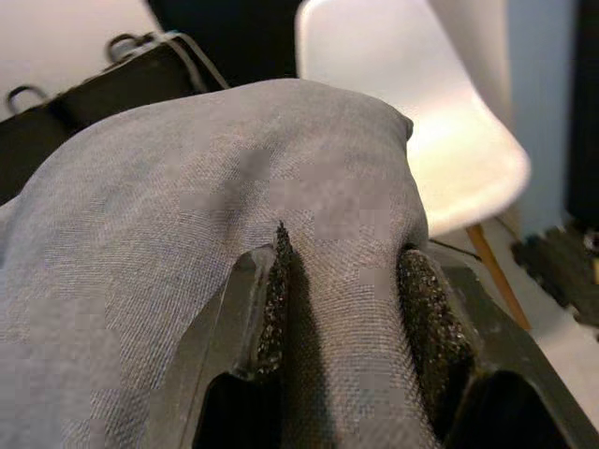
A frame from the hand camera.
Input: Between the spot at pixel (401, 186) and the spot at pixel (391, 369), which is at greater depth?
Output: Of the spot at pixel (401, 186) and the spot at pixel (391, 369), the one with the larger depth is the spot at pixel (401, 186).
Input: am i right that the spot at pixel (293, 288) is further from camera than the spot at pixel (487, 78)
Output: no
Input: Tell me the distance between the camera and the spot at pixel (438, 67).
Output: The estimated depth of the spot at pixel (438, 67) from the camera is 897 mm.
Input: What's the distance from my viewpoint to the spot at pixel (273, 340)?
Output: Along the camera's viewing axis, the spot at pixel (273, 340) is 68 mm out.
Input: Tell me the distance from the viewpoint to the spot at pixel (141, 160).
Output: The camera is separated from the spot at pixel (141, 160) by 150 mm.
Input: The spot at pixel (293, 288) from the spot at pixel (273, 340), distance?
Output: The spot at pixel (293, 288) and the spot at pixel (273, 340) sit about 29 mm from each other.
